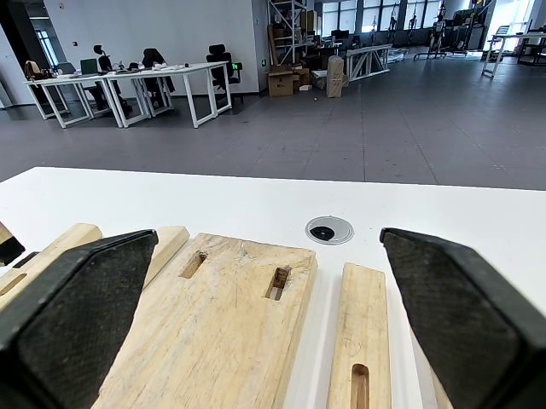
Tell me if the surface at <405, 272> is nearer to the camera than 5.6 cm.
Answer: No
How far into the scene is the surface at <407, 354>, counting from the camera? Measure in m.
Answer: 0.194 m
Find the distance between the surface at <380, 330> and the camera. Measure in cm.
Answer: 18.9 cm
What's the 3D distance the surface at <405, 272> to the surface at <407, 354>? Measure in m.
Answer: 0.152 m
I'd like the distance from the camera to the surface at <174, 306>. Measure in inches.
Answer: 8.5 in
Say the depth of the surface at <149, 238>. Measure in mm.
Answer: 92 mm
